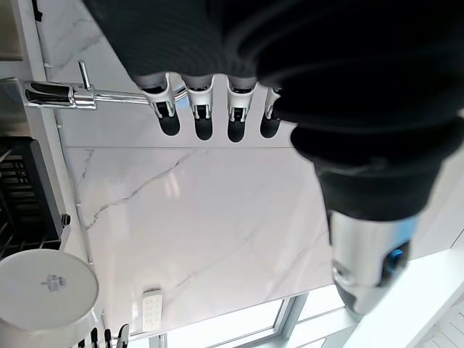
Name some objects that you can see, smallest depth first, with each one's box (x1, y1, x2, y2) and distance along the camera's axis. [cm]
- black dish rack: [0, 137, 70, 260]; 42.1 cm
- white power strip: [142, 289, 162, 332]; 84.3 cm

